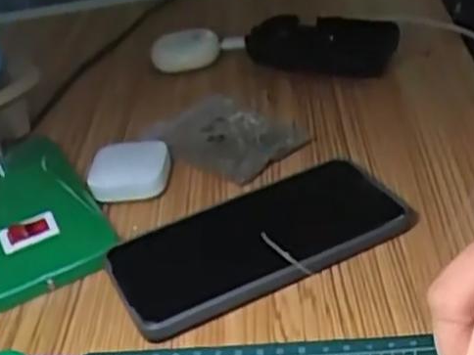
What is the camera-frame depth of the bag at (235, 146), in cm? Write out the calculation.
Edges: (141, 136), (310, 140)
Real span across the view ≈ 11.6 cm
Apparent span = √((310 - 141)² + (140 - 136)²) = 169 px
Focal length ≈ 720 px
Depth = focal length · real span / apparent span = 720 · 11.6 / 169 = 49.4 cm
